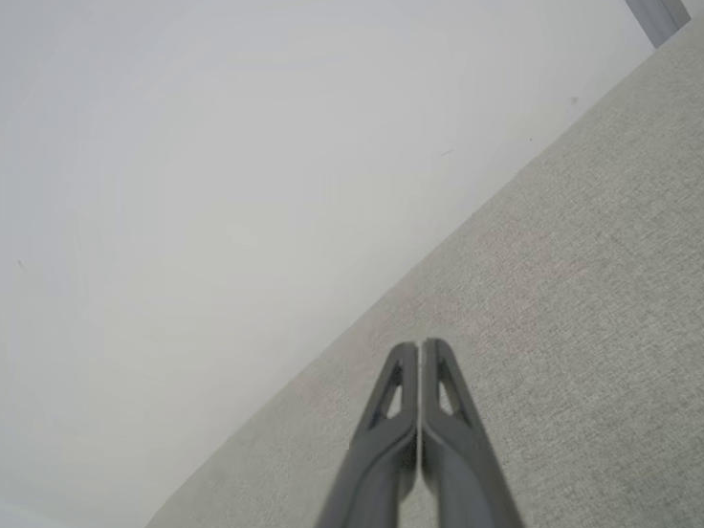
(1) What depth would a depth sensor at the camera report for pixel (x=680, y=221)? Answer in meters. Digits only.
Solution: 0.221
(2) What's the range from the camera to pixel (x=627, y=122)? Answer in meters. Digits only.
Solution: 0.318
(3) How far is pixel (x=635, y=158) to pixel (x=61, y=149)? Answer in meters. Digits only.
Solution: 0.621
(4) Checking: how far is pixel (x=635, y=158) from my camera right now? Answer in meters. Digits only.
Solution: 0.282
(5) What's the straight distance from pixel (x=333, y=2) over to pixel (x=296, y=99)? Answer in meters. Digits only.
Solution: 0.116
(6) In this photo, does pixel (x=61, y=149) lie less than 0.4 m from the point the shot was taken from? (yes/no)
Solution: no
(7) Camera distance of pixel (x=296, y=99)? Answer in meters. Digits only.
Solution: 0.581
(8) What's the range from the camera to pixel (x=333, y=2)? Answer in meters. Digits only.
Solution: 0.532
